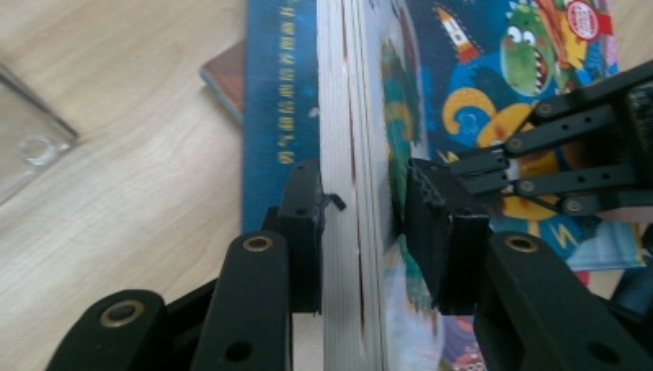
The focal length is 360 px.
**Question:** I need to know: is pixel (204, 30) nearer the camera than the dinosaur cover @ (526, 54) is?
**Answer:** yes

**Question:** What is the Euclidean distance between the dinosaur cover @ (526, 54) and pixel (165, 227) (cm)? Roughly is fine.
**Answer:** 27 cm

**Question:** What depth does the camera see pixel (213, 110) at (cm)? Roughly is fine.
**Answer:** 21 cm

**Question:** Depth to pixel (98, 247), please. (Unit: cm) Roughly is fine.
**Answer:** 18 cm

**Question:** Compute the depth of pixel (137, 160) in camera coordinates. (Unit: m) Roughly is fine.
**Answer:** 0.19 m

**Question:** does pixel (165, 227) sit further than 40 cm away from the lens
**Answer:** no

